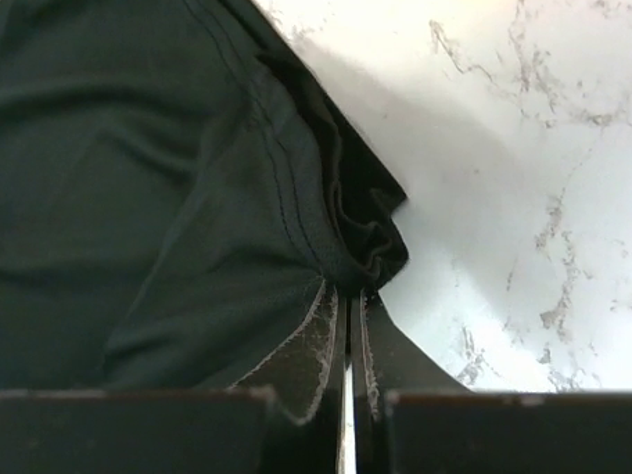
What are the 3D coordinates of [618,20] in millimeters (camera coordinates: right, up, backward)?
(85, 61, -143)

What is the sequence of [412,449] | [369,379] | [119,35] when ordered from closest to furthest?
[412,449] < [369,379] < [119,35]

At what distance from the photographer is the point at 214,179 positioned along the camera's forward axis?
229 mm

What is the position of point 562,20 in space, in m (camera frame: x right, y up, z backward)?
(0.073, 0.064, -0.152)

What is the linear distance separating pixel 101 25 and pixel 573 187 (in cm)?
22.7

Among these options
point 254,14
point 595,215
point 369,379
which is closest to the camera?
point 369,379

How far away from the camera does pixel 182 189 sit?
0.246 m

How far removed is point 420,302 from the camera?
7.43 inches

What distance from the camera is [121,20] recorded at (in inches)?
10.10

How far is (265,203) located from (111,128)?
4.01 inches

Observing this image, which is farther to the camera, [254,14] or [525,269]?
[254,14]

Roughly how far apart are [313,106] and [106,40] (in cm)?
12.7

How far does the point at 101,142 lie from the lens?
272 mm

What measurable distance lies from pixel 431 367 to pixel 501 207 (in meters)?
0.097

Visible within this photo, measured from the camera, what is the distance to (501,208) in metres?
0.169

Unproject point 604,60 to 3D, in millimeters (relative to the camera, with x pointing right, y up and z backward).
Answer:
(83, 51, -146)

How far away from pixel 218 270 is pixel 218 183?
0.036 m

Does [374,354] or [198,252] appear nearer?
[374,354]

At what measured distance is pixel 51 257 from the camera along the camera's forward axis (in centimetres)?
29.8

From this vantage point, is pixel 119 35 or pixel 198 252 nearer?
pixel 198 252

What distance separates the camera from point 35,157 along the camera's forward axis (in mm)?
301

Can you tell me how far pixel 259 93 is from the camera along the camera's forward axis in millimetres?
214
